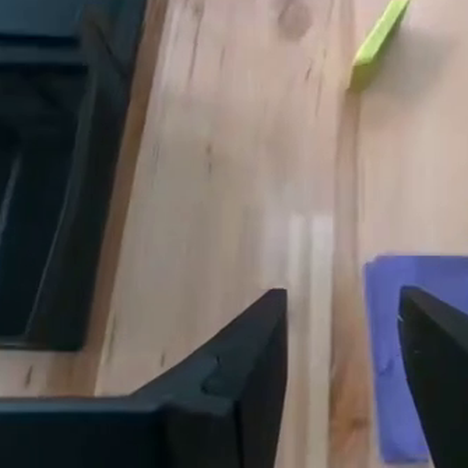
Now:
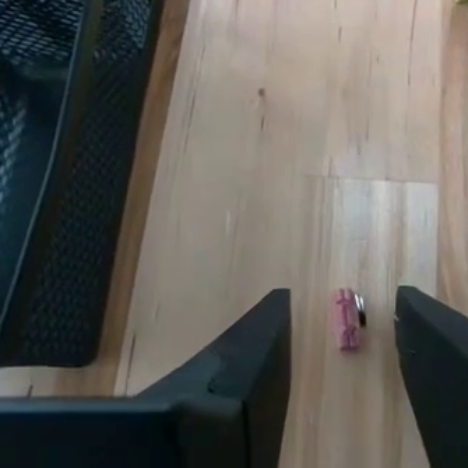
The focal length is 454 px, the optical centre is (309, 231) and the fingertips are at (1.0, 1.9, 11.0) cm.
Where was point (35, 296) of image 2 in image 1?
[55, 294]
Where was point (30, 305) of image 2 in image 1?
[50, 300]
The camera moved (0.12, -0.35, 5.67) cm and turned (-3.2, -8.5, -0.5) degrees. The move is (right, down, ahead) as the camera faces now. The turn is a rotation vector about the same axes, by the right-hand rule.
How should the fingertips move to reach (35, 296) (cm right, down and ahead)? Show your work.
Match in image 1: (55, 294)
Lens distortion: small
With the camera's turn undone = (55, 294) rotated by (3.2, 8.5, 0.5) degrees = (138, 263)
Shift in x = 138 − 35 = 103 px
Pixels from centre = 138 − 309 = -171 px
Depth = (focal length × move right − pixels from centre × move ahead) ÷ shift = (454 × 0.12 − (-171) × 5.67) ÷ 103 = (54.48 − (-969.57)) ÷ 103 = 1024.05 ÷ 103 = 9.9 cm
Right of the camera = (x − centre x) × depth ÷ focal length = (35 − 309) × 9.9 ÷ 454 = -6.0 cm
Down from the camera = (y − centre y) × depth ÷ focal length = (296 − 231) × 9.9 ÷ 454 = 1.4 cm
Offset = (right, down, depth) − fingertips = (-6.0, 1.4, 9.9) − (1.0, 1.9, 11.0) = (-7.0, -0.5, -1.1) cm
Between the fingers? no
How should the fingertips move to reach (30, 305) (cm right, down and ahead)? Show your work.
Match in image 1: (50, 300)
Lens distortion: small
With the camera's turn undone = (50, 300) rotated by (3.2, 8.5, 0.5) degrees = (134, 269)
Shift in x = 134 − 30 = 104 px
Pixels from centre = 134 − 309 = -175 px
Depth = (focal length × move right − pixels from centre × move ahead) ÷ shift = (454 × 0.12 − (-175) × 5.67) ÷ 104 = (54.48 − (-992.25)) ÷ 104 = 1046.73 ÷ 104 = 10.1 cm
Right of the camera = (x − centre x) × depth ÷ focal length = (30 − 309) × 10.1 ÷ 454 = -6.2 cm
Down from the camera = (y − centre y) × depth ÷ focal length = (305 − 231) × 10.1 ÷ 454 = 1.6 cm
Offset = (right, down, depth) − fingertips = (-6.2, 1.6, 10.1) − (1.0, 1.9, 11.0) = (-7.2, -0.3, -0.9) cm
Between the fingers? no
